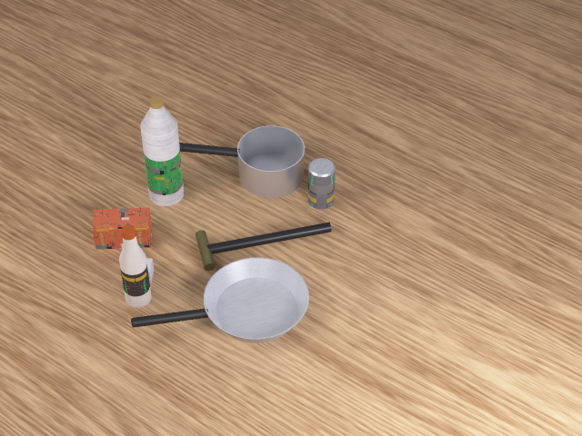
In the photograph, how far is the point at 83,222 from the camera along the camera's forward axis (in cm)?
271.8

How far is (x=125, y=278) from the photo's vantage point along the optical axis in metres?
2.468

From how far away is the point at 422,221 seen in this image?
272.8cm

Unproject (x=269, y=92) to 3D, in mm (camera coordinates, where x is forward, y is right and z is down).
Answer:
(3064, -59, -350)

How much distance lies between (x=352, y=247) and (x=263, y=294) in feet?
0.858

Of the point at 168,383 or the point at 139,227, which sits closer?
the point at 168,383

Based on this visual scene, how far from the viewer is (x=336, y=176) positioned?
283.5 cm

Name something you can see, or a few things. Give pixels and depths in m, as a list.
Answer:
- can (321, 183): 2.683 m
- pot (264, 160): 2.870 m

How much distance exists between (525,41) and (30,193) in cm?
148.6

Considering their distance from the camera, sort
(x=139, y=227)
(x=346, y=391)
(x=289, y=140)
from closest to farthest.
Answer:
1. (x=346, y=391)
2. (x=139, y=227)
3. (x=289, y=140)

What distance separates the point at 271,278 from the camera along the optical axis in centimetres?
259.0

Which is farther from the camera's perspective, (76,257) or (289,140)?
(289,140)

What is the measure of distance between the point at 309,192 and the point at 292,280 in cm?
27.0

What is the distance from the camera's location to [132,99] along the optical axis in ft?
9.974

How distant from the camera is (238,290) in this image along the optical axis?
101.10 inches

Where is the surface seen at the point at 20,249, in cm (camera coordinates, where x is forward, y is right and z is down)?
(265.8, -65.2, 7.6)

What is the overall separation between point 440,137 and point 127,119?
843 millimetres

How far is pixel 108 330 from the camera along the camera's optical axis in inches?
98.06
